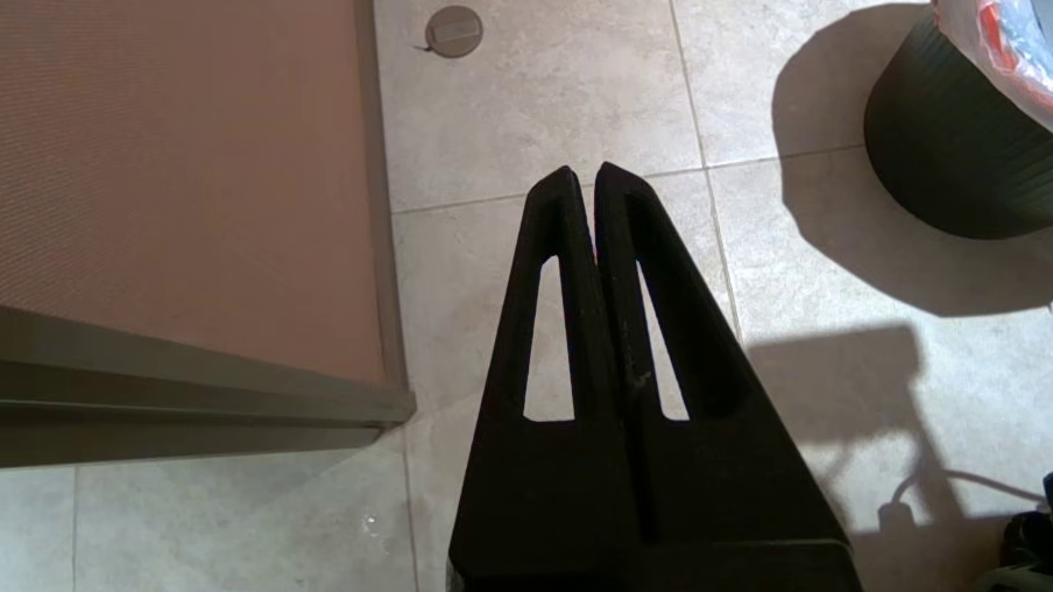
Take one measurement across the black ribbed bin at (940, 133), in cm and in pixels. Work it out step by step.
Real span: about 18.1 cm
Edges: (878, 81), (1050, 226)
Apparent span = sqrt((1050 - 878)^2 + (226 - 81)^2) = 225 px
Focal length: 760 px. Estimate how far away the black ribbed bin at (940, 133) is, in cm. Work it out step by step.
Distance from the camera = focal length * real span / apparent span = 760 * 18.1 / 225 = 61.1 cm
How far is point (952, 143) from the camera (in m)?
0.592
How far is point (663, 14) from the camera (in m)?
0.775
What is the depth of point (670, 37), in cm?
76.6
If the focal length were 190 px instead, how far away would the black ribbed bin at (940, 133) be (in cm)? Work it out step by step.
Distance from the camera = focal length * real span / apparent span = 190 * 18.1 / 225 = 15.3 cm
